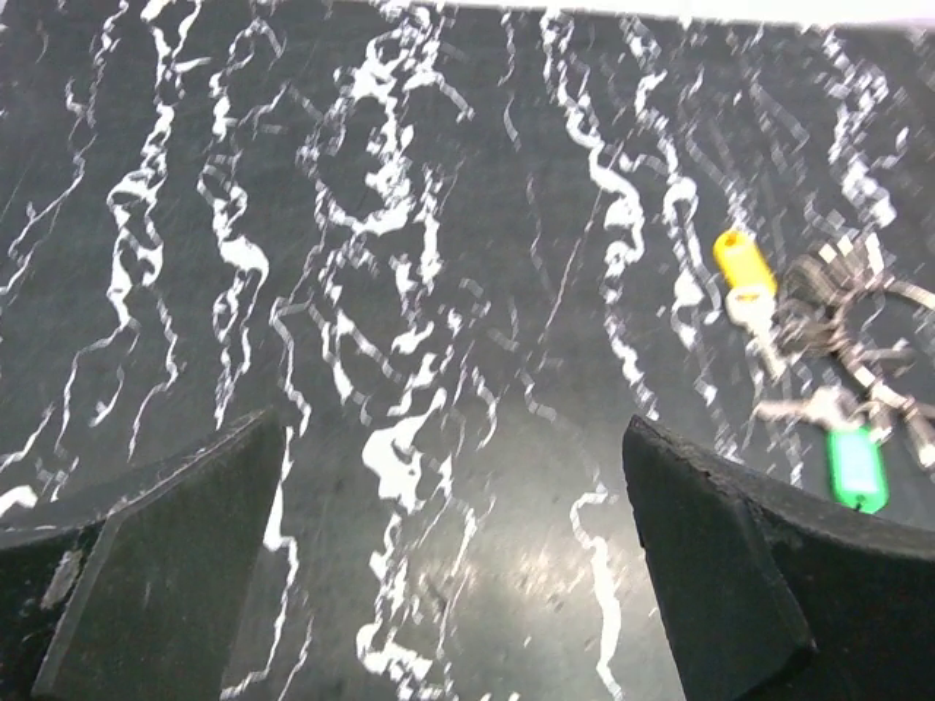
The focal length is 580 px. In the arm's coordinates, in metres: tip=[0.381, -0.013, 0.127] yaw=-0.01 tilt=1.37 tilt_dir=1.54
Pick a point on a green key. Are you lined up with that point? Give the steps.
Green key: pixel (858, 478)
Going straight down, the gripper lands at: (427, 522)
Error right in the image ≈ 0.205 m
Error up in the image ≈ 0.023 m
Image right, in the arm's axes = (cos(yaw), sin(yaw)) = (cos(-0.01), sin(-0.01)) = (1.000, -0.010)
Image up, in the arm's axes = (-sin(yaw), cos(yaw)) = (0.010, 1.000)
Move = error right × image right + error up × image up = 0.205 × (1.000, -0.010) + 0.023 × (0.010, 1.000) = (0.205, 0.021) m
Goal = tip + move = (0.381, -0.013) + (0.205, 0.021) = (0.586, 0.008) m
Distance to move = √(0.205² + 0.021²) = 0.206 m
Lined up (within 0.02 m)? 0.206 ≥ 0.02, so no
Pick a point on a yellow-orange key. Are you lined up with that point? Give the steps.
Yellow-orange key: pixel (745, 269)
Going straight down, the gripper lands at: (427, 522)
Error right in the image ≈ 0.177 m
Error up in the image ≈ 0.144 m
Image right, in the arm's axes = (cos(yaw), sin(yaw)) = (cos(-0.01), sin(-0.01)) = (1.000, -0.010)
Image up, in the arm's axes = (-sin(yaw), cos(yaw)) = (0.010, 1.000)
Move = error right × image right + error up × image up = 0.177 × (1.000, -0.010) + 0.144 × (0.010, 1.000) = (0.178, 0.142) m
Goal = tip + move = (0.381, -0.013) + (0.178, 0.142) = (0.559, 0.129) m
Distance to move = √(0.178² + 0.142²) = 0.228 m
Lined up (within 0.02 m)? 0.228 ≥ 0.02, so no
